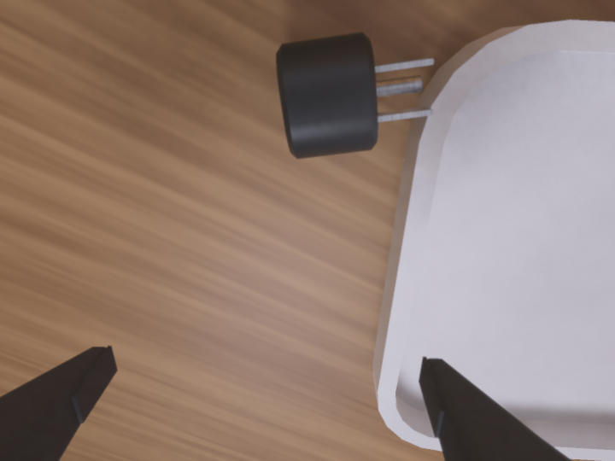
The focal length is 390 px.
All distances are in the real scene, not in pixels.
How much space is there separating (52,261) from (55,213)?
0.86 inches

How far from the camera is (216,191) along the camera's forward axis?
14.1cm

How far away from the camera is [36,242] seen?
5.99 inches

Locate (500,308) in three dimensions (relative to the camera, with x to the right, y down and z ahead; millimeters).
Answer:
(77, 31, 155)

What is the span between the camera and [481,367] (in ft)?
0.553

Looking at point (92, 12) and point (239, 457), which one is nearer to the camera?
point (92, 12)

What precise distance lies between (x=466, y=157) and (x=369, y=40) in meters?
0.054

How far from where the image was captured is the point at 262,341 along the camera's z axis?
17.0 cm

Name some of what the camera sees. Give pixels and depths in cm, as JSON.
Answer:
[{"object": "charger", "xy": [338, 94], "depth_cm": 9.8}]

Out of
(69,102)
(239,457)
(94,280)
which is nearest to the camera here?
(69,102)

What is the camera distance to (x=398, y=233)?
13.6cm

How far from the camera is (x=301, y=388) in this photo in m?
0.181

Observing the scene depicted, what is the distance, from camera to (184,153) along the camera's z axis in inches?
5.34

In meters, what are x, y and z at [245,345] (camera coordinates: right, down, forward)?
(-0.027, 0.050, 0.171)

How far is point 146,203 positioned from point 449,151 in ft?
0.357

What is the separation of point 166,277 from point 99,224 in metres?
0.032

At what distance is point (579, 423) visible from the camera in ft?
0.590

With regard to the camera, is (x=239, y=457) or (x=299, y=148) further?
(x=239, y=457)
